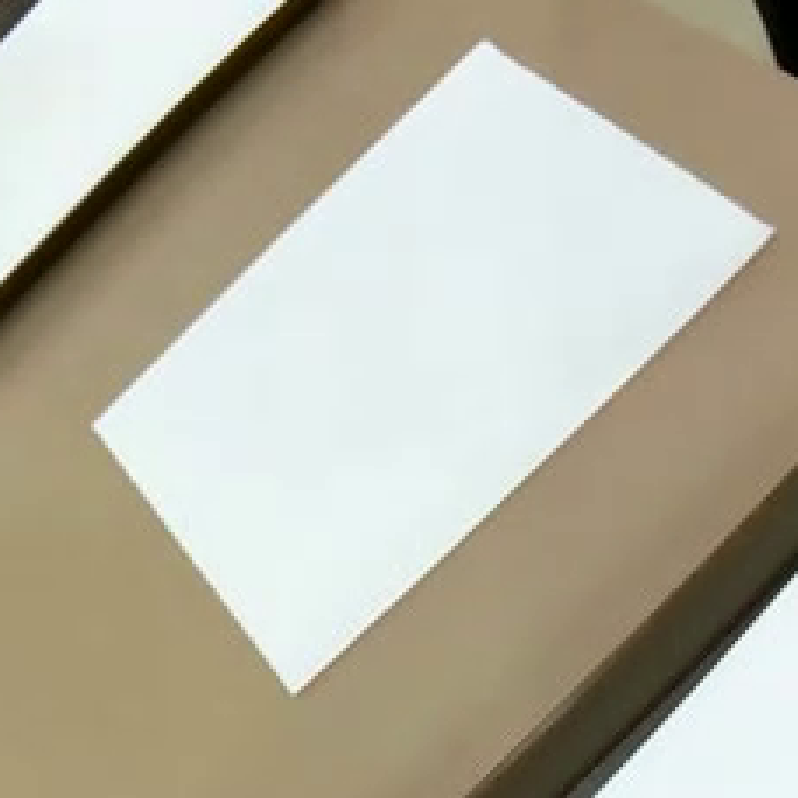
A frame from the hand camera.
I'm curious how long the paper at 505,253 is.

29.4 centimetres

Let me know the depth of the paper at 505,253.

58.1 centimetres

